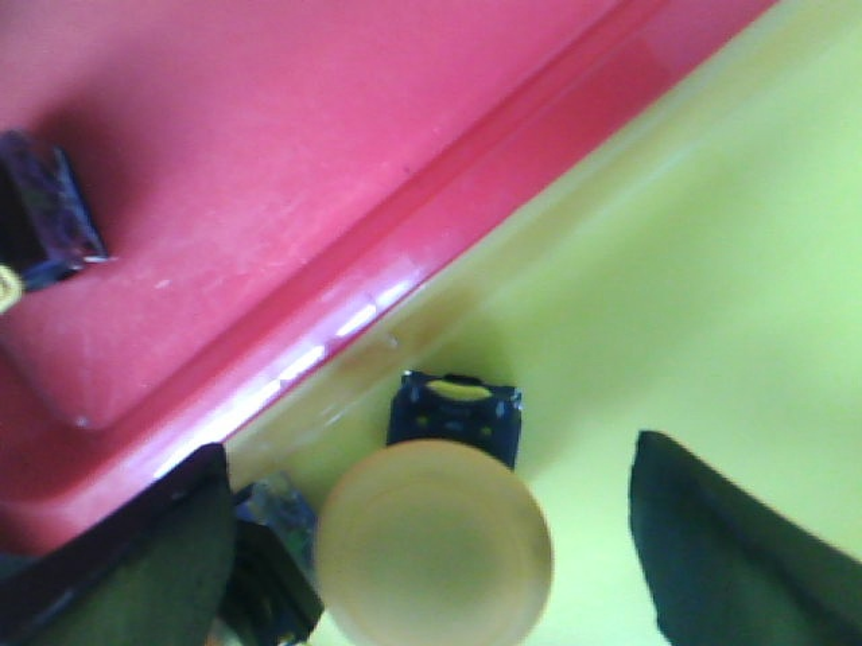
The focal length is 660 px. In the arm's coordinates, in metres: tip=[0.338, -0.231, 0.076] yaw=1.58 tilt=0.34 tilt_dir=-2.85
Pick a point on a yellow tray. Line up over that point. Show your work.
Yellow tray: pixel (671, 292)
Going straight down, the gripper lands at: (444, 489)
Gap right in the picture ≈ 0.053 m
Gap up in the picture ≈ 0.034 m
Picture right, in the arm's axes = (cos(yaw), sin(yaw)) = (cos(1.58), sin(1.58)) = (-0.009, 1.000)
Picture up, in the arm's axes = (-sin(yaw), cos(yaw)) = (-1.000, -0.009)
Move = gap right × picture right + gap up × picture up = 0.053 × (-0.009, 1.000) + 0.034 × (-1.000, -0.009) = (-0.034, 0.053) m
New position = tip + move = (0.338, -0.231) + (-0.034, 0.053) = (0.304, -0.178) m
Length of the move = √((-0.034)² + 0.053²) = 0.063 m
Already lined up (within 0.02 m)? 0.063 ≥ 0.02, so no
